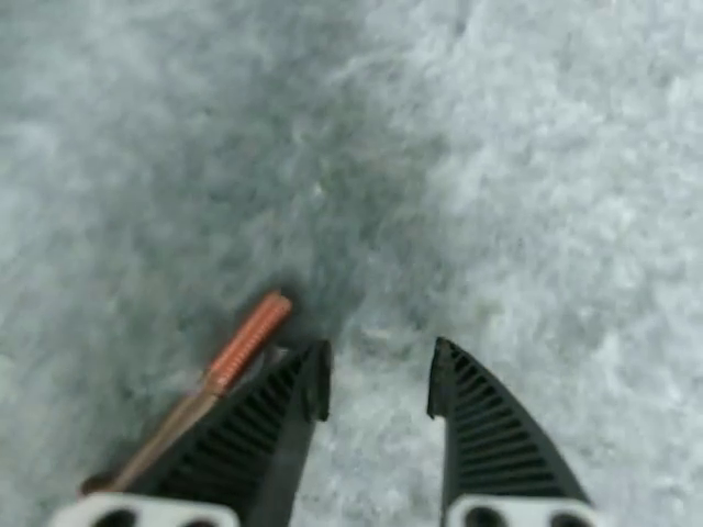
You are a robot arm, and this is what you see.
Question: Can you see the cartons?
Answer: no

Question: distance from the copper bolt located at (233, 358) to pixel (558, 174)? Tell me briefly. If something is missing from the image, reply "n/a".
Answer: Just about 11 cm.

